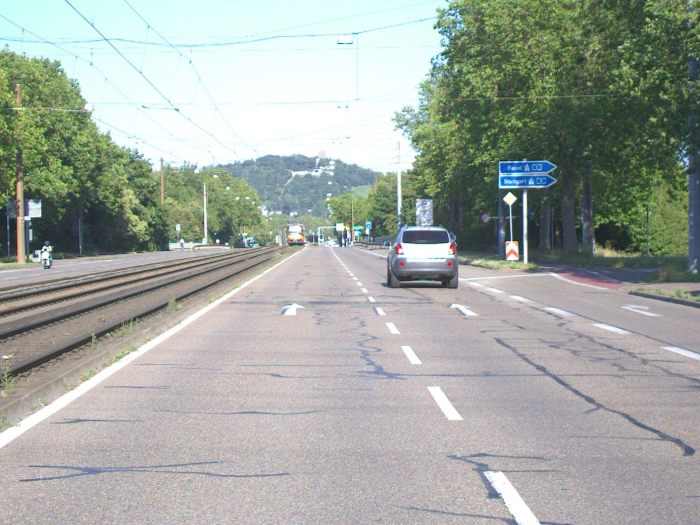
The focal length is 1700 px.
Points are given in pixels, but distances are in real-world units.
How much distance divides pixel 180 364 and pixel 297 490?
31.7ft

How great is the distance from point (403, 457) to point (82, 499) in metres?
2.69

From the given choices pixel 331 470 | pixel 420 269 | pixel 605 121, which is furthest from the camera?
pixel 605 121

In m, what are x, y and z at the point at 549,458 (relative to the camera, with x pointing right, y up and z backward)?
(1.34, -1.31, -11.51)

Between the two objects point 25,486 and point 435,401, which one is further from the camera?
point 435,401

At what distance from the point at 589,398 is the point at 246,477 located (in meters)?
5.98

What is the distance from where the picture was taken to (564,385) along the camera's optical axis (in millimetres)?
16990

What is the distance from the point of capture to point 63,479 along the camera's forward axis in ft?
34.0

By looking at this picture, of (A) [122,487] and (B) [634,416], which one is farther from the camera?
(B) [634,416]

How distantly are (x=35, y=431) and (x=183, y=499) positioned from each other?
11.5ft

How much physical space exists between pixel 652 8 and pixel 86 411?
163 feet

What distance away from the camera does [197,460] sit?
11.4 m

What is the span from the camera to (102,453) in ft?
38.5

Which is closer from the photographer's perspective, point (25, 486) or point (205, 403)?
point (25, 486)

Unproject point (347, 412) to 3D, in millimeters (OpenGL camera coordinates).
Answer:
(-24, -1269, -14534)

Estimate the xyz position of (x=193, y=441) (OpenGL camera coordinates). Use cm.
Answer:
(-113, -129, -1235)

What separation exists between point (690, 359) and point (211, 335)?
7.42 m

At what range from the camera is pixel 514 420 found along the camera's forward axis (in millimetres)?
13832

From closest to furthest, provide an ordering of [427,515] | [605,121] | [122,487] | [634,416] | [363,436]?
[427,515] → [122,487] → [363,436] → [634,416] → [605,121]

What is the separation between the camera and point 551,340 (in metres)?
24.3

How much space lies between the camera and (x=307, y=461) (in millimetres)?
11341

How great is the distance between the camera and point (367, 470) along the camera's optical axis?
35.9 feet

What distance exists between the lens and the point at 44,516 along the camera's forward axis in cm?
907
